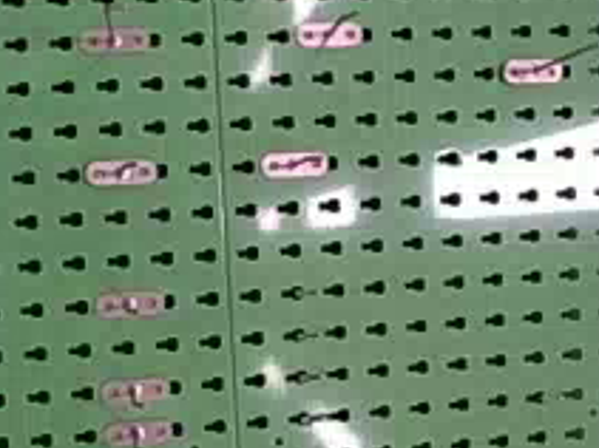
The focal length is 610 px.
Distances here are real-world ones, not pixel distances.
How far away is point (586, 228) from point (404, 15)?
1.314 ft

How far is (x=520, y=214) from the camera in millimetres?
933

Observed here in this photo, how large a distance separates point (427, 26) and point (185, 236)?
17.48 inches

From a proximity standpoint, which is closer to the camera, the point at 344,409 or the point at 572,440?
the point at 344,409

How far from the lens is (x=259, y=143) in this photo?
2.765 feet

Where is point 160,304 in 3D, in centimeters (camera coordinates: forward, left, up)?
(80.6, 18.9, -10.9)

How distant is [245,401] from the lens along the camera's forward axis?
835 mm

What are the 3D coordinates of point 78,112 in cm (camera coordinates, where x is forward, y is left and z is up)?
(78.4, 29.4, 14.9)

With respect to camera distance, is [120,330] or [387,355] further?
[387,355]

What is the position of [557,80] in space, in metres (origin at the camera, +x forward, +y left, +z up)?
(0.948, -0.358, 0.201)

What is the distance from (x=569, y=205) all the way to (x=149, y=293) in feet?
2.003

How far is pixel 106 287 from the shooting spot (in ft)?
2.591

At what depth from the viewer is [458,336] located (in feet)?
2.977

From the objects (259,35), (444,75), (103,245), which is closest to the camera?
(103,245)

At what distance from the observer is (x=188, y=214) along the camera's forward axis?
818mm

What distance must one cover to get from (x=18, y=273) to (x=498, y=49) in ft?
2.400

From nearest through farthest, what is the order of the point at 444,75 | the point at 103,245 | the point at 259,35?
the point at 103,245
the point at 259,35
the point at 444,75

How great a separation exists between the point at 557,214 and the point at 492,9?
30.3cm

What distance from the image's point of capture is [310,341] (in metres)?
0.857

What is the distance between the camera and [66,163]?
0.779 metres

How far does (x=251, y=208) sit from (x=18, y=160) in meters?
0.321

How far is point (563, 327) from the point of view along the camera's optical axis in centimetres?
94.6

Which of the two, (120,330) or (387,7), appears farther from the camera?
(387,7)
